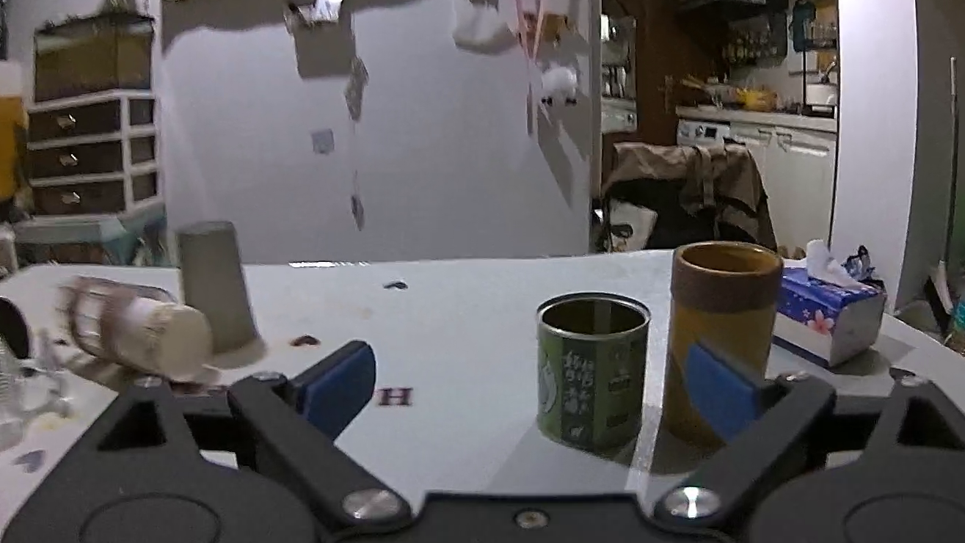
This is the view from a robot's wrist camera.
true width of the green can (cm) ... 7
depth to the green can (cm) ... 32
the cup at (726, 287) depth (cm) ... 30
